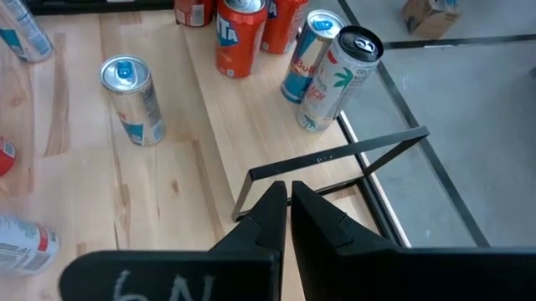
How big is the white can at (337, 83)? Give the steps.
True size ≈ 15.5 cm
Edge pixels: (311, 131), (367, 29)
Size in pixels = sqrt((367 - 311)^2 + (131 - 29)^2) = 116 px
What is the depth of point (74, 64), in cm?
44.2
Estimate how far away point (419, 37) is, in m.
1.999
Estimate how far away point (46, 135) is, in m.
0.383
